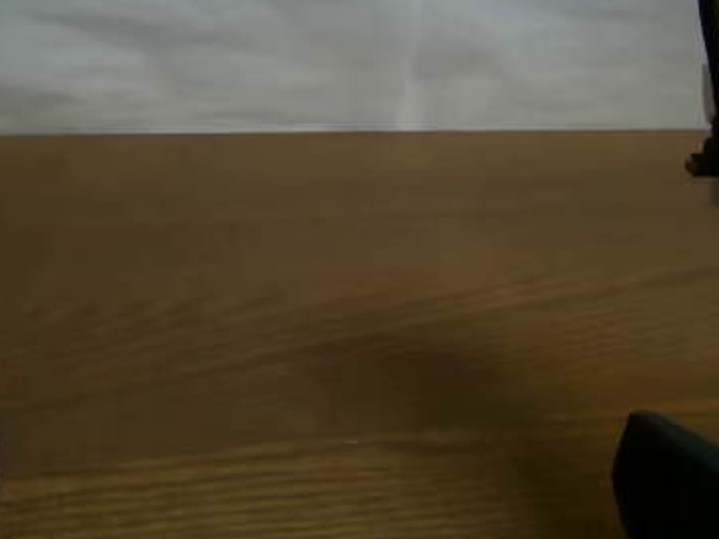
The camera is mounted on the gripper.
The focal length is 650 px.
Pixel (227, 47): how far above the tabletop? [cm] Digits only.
8.8
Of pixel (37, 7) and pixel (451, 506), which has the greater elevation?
pixel (37, 7)
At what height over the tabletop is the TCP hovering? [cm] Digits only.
17.6
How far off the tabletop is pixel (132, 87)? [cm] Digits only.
4.7
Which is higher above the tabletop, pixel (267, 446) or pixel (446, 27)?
pixel (446, 27)
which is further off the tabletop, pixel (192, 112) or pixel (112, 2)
pixel (112, 2)
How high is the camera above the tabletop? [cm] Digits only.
25.4
